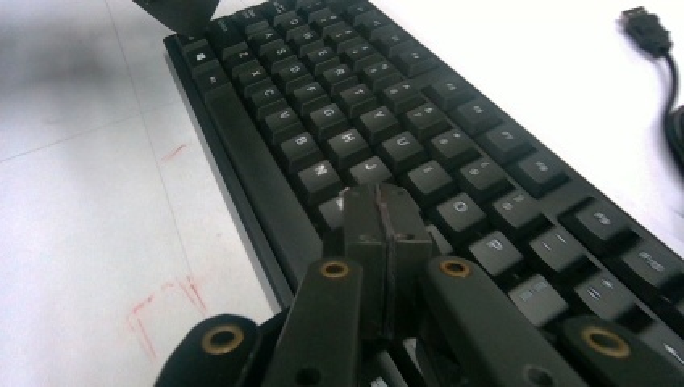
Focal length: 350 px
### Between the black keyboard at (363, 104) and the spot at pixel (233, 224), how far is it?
Approximately 3.2 inches

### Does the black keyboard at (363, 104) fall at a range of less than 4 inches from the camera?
No

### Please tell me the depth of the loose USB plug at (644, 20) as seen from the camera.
Approximately 8.7 inches

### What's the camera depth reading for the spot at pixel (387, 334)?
Approximately 3.1 inches

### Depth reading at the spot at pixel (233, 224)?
Approximately 6.1 inches

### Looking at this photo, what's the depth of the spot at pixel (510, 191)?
Approximately 5.4 inches

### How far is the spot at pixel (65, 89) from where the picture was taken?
Approximately 8.3 inches

